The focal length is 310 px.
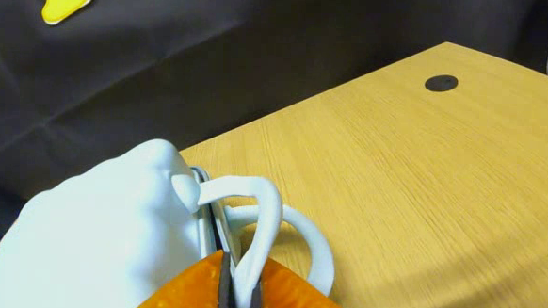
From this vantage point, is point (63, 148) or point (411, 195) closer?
point (411, 195)

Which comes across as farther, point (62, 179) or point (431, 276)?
point (62, 179)

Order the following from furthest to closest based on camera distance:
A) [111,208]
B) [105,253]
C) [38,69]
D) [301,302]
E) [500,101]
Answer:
[38,69] → [500,101] → [111,208] → [105,253] → [301,302]

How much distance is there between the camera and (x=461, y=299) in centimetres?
17.4

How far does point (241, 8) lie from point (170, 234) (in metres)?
0.411

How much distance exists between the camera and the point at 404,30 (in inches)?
19.19

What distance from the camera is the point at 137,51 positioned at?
16.85 inches

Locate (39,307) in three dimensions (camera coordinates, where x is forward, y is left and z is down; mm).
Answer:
(108, 126, 103)

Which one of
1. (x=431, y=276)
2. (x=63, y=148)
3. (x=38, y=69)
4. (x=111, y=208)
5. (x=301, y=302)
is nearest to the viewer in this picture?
(x=301, y=302)

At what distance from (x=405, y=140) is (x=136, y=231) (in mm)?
324

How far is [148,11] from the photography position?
39.5 centimetres

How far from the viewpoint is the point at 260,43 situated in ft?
1.512

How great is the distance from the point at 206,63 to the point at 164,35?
0.291 feet

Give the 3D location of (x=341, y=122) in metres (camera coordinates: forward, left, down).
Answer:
(0.436, -0.100, -0.051)

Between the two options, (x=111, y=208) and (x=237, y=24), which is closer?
(x=111, y=208)

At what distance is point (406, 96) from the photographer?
1.403 ft

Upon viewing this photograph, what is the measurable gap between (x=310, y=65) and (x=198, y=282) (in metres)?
0.463

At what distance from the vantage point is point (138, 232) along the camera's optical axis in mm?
134

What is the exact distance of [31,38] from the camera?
14.73 inches

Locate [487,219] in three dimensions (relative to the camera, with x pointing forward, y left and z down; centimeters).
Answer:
(22.0, -19.7, 7.2)

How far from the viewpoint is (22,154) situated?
49.4 cm

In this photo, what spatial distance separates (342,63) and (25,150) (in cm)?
68.1

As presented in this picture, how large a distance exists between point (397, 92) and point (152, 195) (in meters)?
0.414
